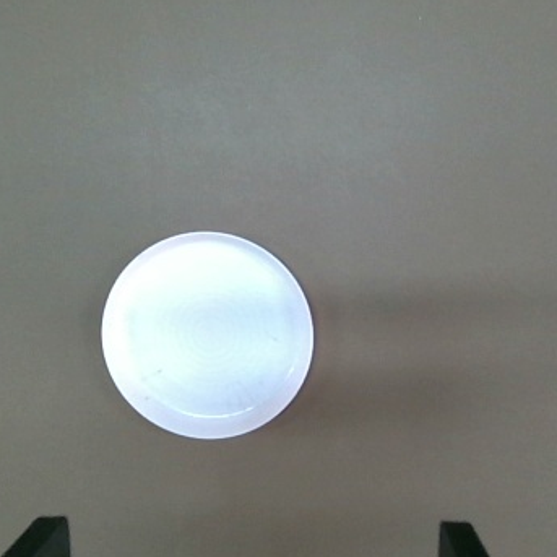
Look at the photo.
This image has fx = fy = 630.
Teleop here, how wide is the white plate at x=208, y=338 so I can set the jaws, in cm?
18 centimeters

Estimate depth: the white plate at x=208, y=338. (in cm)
56 centimeters

